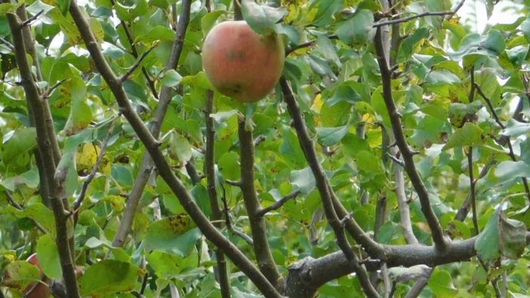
| camera range to the red apple at (242,60) | 1.5 m. |
| depth reading for pixel (95,281) | 1.7 m. |
| point-to-point distance the red apple at (242,60)–pixel (95,281) | 0.3 m. |
